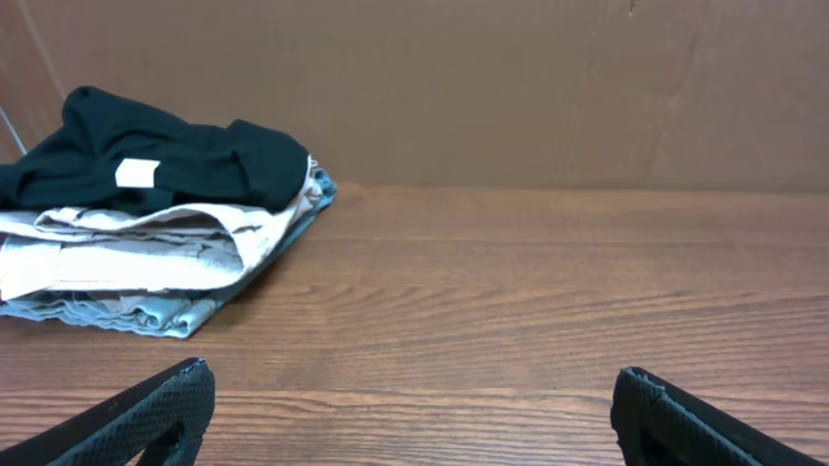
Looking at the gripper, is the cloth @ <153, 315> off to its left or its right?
Left
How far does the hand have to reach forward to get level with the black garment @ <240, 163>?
About 30.5 cm
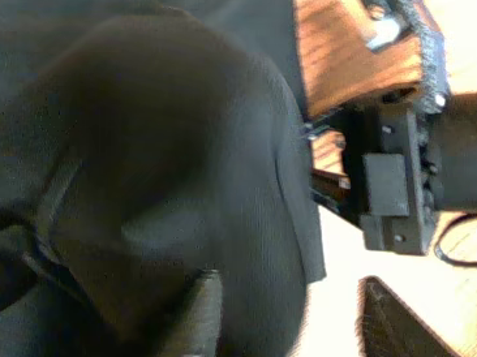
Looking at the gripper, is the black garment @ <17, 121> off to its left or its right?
Left
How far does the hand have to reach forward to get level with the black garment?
About 11.8 cm
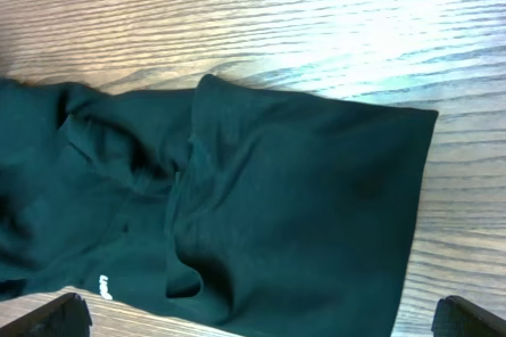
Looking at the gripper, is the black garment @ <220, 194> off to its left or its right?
Left
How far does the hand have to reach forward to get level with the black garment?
About 16.9 cm
